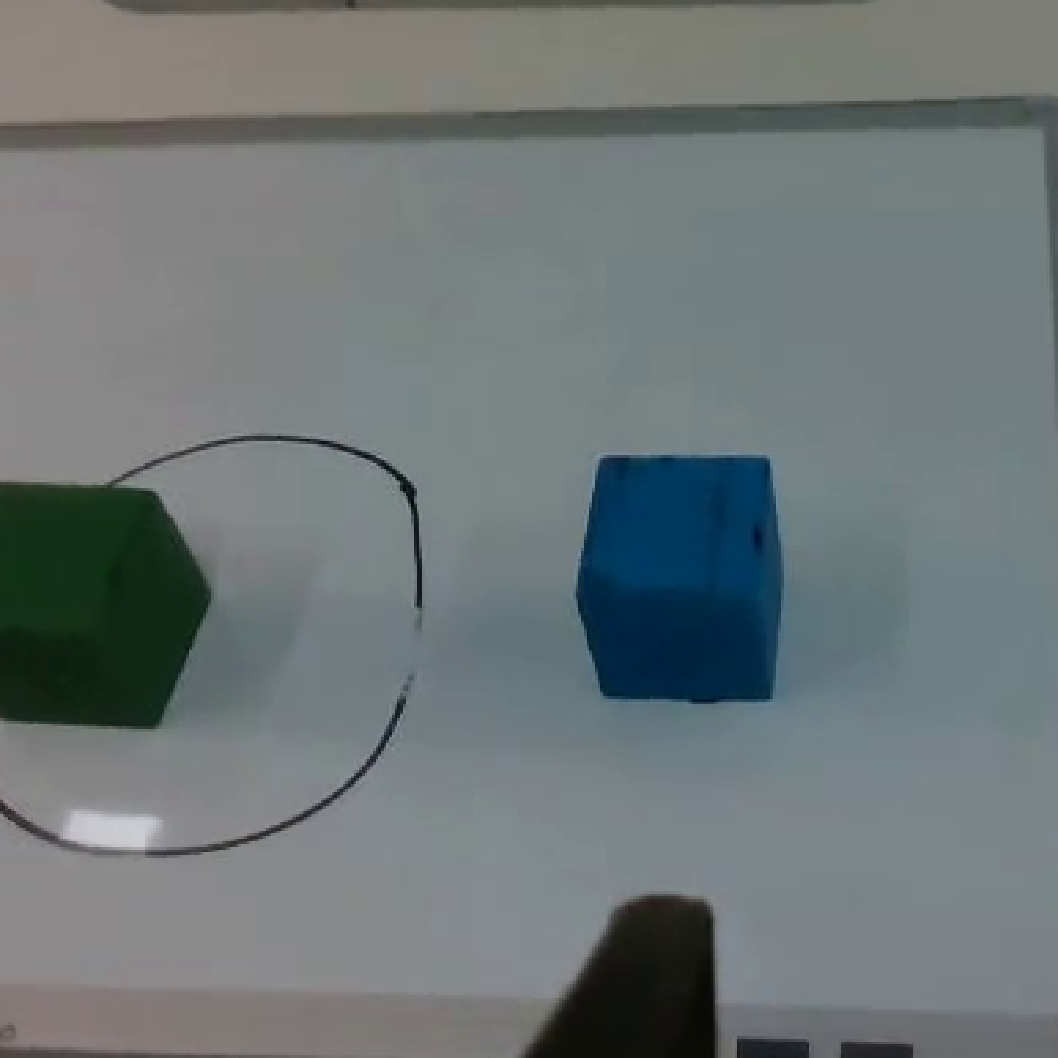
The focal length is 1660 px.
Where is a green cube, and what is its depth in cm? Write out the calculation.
Position in the image: (72, 601)
Endpoints: (62, 721), (74, 485)
Apparent size = sqrt((74 - 62)^2 + (721 - 485)^2) = 236 px
Physical size: about 6.7 cm
Depth = focal length * physical size / apparent size = 1660 * 6.7 / 236 = 47.1 cm
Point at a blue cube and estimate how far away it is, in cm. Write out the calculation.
Position in the image: (681, 560)
Endpoints: (679, 456), (679, 697)
Apparent size = 697 - 456 = 241 px
Physical size: about 6.8 cm
Depth = focal length * physical size / apparent size = 1660 * 6.8 / 241 = 46.8 cm
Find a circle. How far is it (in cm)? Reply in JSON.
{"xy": [302, 524], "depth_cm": 53.1}
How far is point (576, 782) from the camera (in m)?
0.460
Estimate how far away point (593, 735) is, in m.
0.470
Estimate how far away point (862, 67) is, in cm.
68.0
